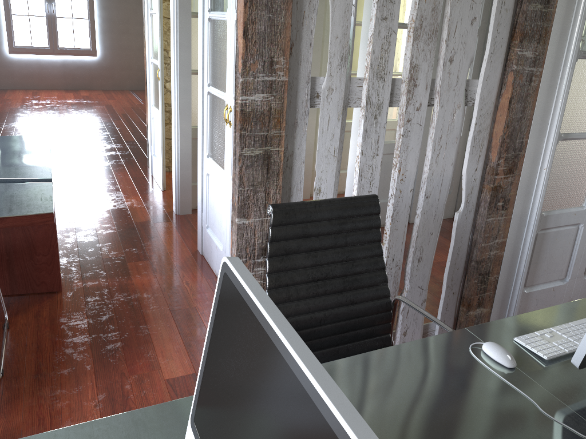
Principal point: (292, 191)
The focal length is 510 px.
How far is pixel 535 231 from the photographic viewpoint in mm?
2629

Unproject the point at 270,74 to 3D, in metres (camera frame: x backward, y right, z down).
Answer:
(-1.78, -0.08, -0.41)

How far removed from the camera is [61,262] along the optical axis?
3.32 meters

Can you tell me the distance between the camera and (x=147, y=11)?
4720mm

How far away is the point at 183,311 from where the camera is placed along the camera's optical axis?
286 cm

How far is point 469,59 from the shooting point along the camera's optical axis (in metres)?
2.19

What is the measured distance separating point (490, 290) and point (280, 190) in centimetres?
141

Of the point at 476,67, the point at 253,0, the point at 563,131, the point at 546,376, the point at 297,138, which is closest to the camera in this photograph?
the point at 546,376

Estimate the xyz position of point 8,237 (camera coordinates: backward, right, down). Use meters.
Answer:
(-2.80, -1.57, 0.26)

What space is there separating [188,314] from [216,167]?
88 centimetres

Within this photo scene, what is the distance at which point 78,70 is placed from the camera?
10.4m

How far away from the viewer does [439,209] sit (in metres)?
2.39

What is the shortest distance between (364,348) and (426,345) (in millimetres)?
434

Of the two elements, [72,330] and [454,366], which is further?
[72,330]

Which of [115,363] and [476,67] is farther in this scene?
[476,67]

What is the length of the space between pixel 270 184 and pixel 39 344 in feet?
4.99

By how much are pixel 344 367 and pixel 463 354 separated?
0.35m

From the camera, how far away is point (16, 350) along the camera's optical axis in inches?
96.4

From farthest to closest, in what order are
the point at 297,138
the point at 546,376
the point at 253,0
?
the point at 297,138 → the point at 253,0 → the point at 546,376

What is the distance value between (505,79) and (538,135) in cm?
35

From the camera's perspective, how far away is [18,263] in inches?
112

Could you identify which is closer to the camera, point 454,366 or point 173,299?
point 454,366

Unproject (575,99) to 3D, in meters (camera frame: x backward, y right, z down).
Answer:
(-2.57, 1.43, -0.47)
